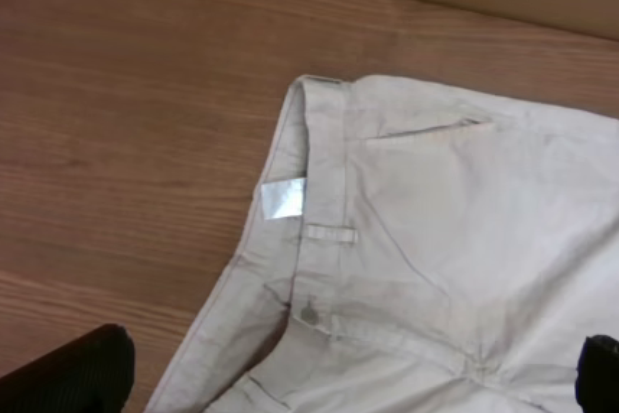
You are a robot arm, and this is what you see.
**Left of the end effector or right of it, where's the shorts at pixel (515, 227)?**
The answer is right.

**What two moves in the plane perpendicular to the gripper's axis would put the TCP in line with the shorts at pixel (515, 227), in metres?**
You'd move 0.162 m to the right and 0.178 m down.

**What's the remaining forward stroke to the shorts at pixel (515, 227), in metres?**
Around 0.344 m to go.

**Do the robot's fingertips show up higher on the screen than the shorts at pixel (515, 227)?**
No.

